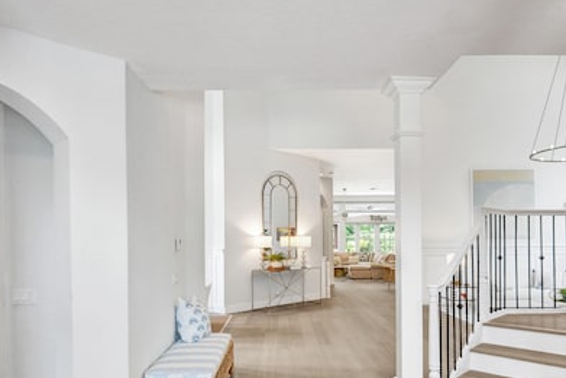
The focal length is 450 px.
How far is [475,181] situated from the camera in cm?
823

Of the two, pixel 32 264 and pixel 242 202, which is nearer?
pixel 32 264

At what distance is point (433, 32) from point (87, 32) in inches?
76.9

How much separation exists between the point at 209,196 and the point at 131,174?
16.8 feet

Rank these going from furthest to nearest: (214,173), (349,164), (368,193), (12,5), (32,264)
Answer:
(368,193) > (349,164) > (214,173) > (32,264) > (12,5)

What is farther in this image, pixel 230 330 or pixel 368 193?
pixel 368 193

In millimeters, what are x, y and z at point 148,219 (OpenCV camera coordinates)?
(-997, 232, 3369)

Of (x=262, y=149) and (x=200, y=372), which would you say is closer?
(x=200, y=372)

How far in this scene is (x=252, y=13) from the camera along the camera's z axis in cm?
243

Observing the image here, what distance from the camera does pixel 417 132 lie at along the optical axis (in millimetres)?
3416

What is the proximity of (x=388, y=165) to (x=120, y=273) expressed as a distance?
8.02m

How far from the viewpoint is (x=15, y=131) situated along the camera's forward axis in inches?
122

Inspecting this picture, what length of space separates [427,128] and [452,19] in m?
6.10

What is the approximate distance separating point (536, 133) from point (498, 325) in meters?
5.97

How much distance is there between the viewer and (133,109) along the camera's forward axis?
3.13m

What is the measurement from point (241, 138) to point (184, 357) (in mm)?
5410

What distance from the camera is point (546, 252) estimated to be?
8.03 m

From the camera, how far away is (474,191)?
8.20 m

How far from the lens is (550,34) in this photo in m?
2.72

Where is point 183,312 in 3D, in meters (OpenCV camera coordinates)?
(-0.89, 1.10, 3.99)

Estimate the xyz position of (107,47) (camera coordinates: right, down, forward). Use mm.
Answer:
(-1049, -841, 2804)

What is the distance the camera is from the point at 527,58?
854 cm

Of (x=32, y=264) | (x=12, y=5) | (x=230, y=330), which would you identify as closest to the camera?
(x=12, y=5)
